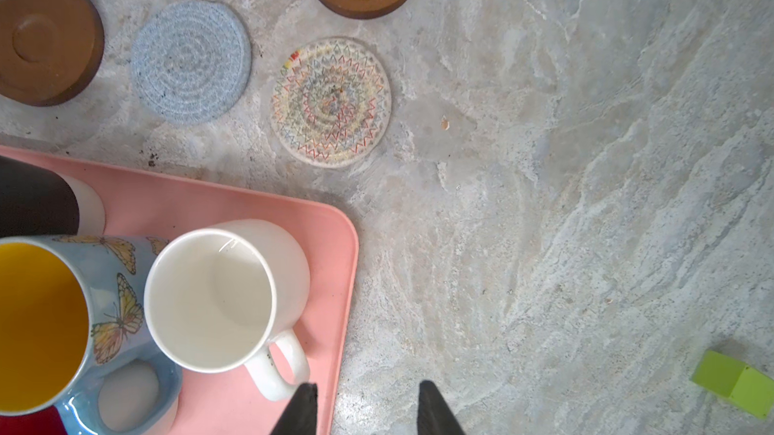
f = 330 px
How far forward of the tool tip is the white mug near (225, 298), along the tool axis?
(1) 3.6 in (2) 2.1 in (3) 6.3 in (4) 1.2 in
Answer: 3
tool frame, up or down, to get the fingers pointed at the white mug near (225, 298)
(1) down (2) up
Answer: 1
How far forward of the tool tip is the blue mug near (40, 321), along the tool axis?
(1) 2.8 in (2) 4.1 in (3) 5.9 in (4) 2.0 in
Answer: 2
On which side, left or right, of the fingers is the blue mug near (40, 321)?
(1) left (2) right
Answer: 1
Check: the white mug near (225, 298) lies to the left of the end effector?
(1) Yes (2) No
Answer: 1
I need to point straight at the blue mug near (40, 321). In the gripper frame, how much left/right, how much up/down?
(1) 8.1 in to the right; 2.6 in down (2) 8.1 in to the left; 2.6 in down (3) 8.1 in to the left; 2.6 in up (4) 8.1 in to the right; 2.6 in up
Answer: 2
